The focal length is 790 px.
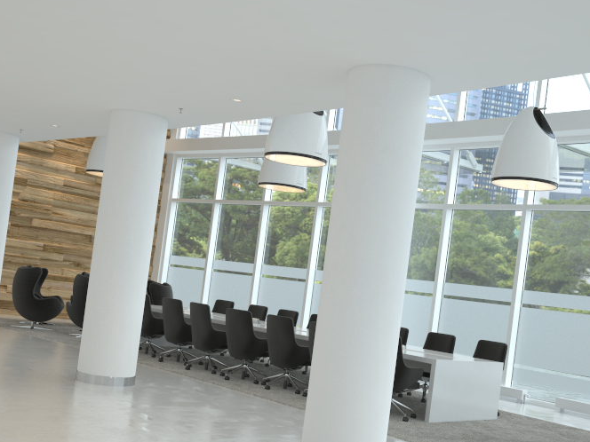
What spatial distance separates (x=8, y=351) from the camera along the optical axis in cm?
1058

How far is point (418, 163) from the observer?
20.2 ft

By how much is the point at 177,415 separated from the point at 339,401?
2.16 meters

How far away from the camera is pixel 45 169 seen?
57.8 feet

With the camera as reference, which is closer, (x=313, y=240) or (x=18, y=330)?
(x=18, y=330)

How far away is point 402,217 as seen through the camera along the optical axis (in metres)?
6.01

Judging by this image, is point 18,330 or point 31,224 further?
point 31,224

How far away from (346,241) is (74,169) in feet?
43.7

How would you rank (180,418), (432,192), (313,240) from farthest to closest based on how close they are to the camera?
(313,240) > (432,192) > (180,418)

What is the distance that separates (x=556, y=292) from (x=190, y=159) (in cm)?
1008

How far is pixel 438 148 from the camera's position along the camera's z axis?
14490 millimetres

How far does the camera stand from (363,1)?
191 inches

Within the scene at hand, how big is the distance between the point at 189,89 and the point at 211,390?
373 cm

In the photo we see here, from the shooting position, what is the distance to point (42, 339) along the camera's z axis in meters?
12.8

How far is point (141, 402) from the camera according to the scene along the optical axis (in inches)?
309

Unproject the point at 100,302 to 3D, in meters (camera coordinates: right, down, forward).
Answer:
(-2.17, 0.91, 8.74)

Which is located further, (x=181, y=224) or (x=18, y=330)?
(x=181, y=224)

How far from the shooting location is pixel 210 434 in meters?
6.65

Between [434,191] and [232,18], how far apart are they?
9671 millimetres

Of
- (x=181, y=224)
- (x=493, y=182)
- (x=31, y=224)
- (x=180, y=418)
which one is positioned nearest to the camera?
(x=180, y=418)

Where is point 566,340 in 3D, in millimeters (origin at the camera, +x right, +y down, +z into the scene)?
(4248, 1872, 12260)

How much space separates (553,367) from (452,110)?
5034 millimetres

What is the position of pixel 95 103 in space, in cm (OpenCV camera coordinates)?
(-221, -130, 883)
